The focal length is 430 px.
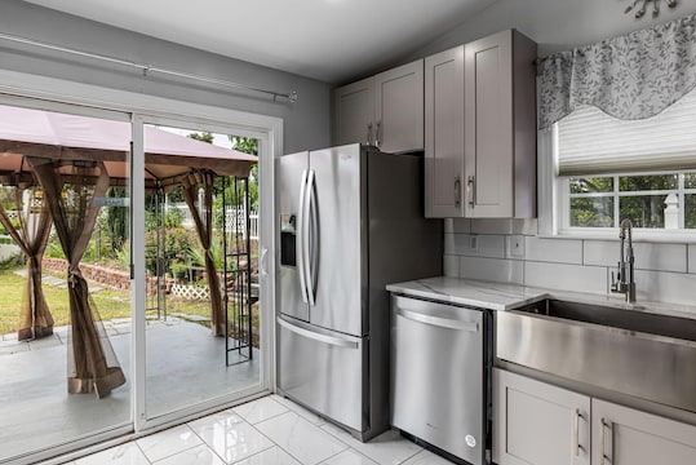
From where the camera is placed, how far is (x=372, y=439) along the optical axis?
264 centimetres

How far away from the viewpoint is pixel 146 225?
271 cm

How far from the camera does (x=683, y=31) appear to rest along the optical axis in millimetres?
2034

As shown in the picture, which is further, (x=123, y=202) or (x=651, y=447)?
(x=123, y=202)

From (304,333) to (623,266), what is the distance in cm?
193

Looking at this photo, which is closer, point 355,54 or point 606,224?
point 606,224

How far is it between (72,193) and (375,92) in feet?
6.77

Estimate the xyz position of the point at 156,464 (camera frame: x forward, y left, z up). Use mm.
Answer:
(2383, 1037, -1256)

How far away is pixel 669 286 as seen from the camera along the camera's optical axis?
7.14ft

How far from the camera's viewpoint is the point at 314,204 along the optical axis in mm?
2842

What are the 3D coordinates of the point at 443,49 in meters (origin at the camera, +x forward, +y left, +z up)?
(3.12, -0.70, 1.33)

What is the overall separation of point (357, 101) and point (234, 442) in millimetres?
2487

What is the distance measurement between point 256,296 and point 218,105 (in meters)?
1.40

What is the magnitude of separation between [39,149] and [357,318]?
2.01 m

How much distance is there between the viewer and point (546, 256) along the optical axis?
2.61m

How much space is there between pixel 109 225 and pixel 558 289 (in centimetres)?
270

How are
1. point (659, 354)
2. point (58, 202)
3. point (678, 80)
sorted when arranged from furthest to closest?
1. point (58, 202)
2. point (678, 80)
3. point (659, 354)

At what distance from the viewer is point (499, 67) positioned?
244cm

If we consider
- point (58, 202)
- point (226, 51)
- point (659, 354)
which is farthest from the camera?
point (226, 51)

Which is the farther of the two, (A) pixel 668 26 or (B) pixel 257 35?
(B) pixel 257 35

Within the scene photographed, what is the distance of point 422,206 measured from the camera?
2921 mm

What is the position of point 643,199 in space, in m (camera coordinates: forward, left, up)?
(2.32, -1.59, 0.18)

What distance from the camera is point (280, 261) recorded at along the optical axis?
3.18 meters
